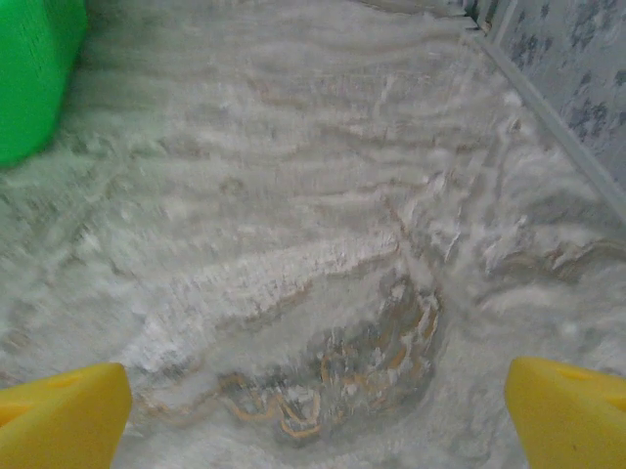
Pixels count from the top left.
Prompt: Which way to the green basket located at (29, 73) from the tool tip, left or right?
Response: left

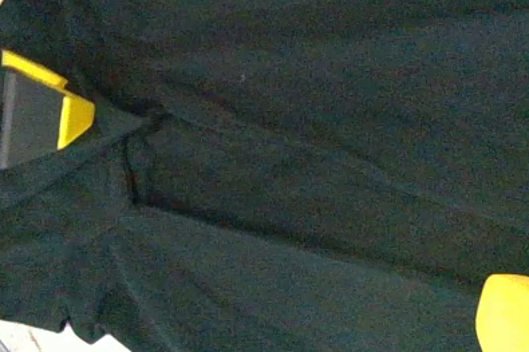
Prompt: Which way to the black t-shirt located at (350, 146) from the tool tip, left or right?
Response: right

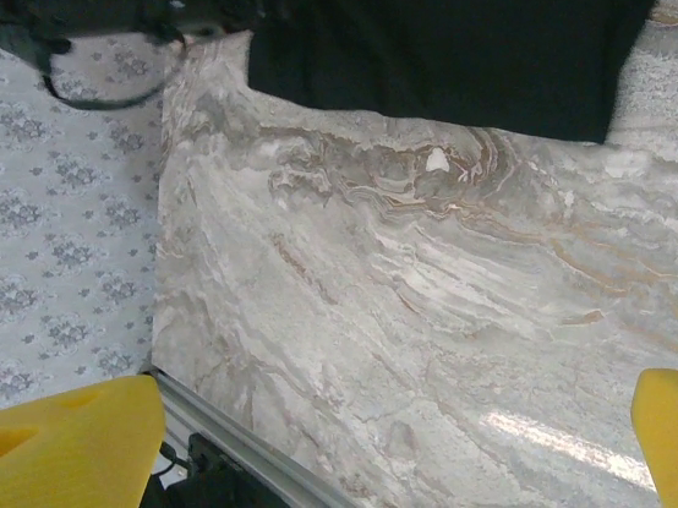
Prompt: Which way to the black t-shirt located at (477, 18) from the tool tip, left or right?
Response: right

